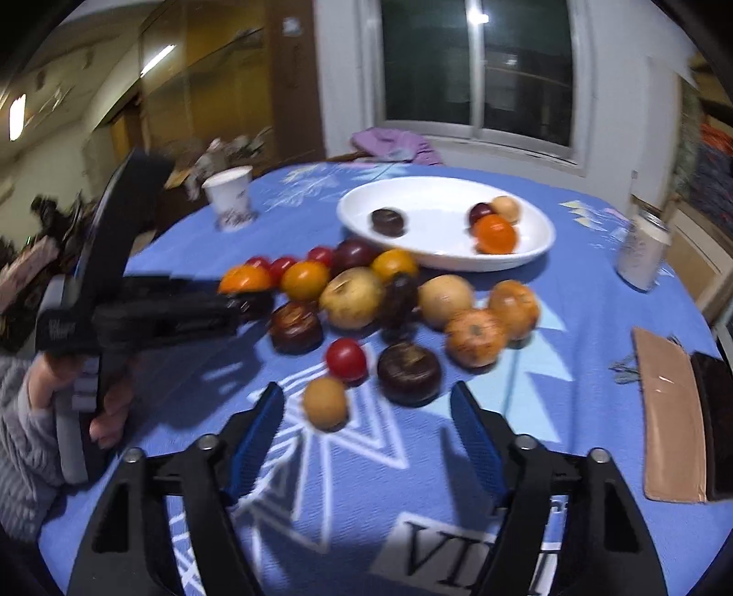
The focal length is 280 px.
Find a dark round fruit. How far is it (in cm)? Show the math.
Position in the image: (388, 222)
Opposite edges: (371, 223), (404, 223)
Span in the image = 404 - 371 = 33 px
True span: about 3.5 cm
Depth = focal length * true span / span in the image = 280 * 3.5 / 33 = 29.7 cm
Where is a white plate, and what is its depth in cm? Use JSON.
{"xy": [436, 206], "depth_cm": 37.6}
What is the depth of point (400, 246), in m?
0.227
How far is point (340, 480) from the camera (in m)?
0.127
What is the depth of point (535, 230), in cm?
29.0
